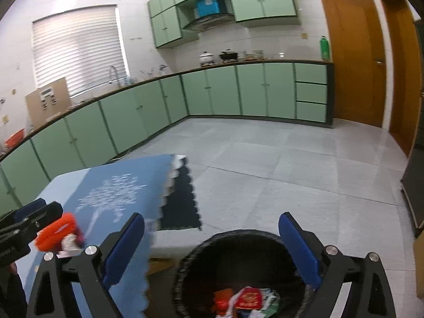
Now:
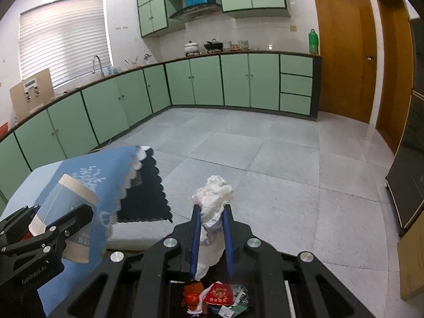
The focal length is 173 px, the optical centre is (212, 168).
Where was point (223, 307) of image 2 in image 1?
[254, 310]
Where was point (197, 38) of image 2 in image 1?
[211, 48]
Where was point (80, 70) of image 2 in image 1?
[97, 80]
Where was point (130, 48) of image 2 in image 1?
[145, 59]
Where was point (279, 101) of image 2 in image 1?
[295, 109]
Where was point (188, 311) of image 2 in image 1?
[217, 317]
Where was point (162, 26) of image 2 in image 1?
[176, 36]
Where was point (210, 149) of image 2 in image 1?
[231, 158]
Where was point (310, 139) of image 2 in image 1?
[327, 146]
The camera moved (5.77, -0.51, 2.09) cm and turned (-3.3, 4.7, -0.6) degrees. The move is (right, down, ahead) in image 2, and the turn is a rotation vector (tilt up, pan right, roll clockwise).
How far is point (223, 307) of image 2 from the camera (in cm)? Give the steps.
In image 1: (254, 310)
Lens distortion: too large to triangulate
Depth ≈ 40.2 cm
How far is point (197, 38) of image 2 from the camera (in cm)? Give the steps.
In image 1: (211, 48)
Lens distortion: too large to triangulate
Depth ≈ 216.4 cm
